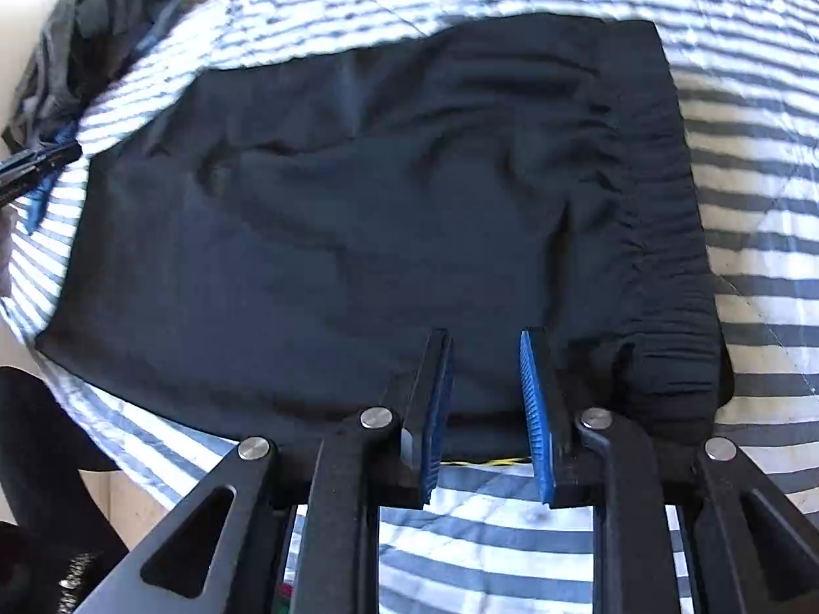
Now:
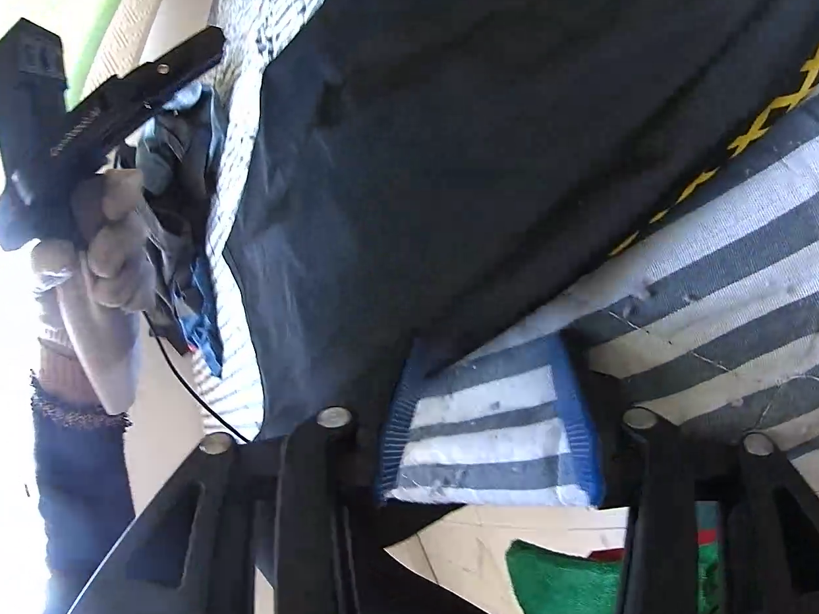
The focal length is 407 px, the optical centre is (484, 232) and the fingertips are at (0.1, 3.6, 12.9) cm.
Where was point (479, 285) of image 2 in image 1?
[203, 394]
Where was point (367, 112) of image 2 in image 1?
[221, 215]
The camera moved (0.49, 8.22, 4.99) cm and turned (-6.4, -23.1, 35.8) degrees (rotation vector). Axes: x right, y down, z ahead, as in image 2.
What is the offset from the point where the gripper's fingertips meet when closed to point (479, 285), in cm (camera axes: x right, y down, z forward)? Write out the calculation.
Match in image 1: (203, 394)
Lens distortion: too large to triangulate
Depth by eye ≈ 13.8 cm
Right of the camera = (x - centre x) · depth / focal length = (479 - 484) · 13.8 / 407 = -0.2 cm
Down from the camera = (y - centre y) · depth / focal length = (285 - 232) · 13.8 / 407 = 1.8 cm
Offset = (right, down, depth) - fingertips = (-0.2, 1.8, 13.8) - (0.1, 3.6, 12.9) = (-0.3, -1.8, 0.9) cm
Between the fingers? maybe
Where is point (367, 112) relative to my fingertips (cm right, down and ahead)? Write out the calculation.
Match in image 1: (221, 215)
Lens distortion: too large to triangulate
Depth by eye ≈ 17.9 cm
Right of the camera ≈ -5.5 cm
Down from the camera ≈ -5.6 cm
Offset = (right, down, depth) - fingertips = (-5.5, -5.6, 17.9) - (0.1, 3.6, 12.9) = (-5.6, -9.2, 5.0) cm
Between the fingers? no
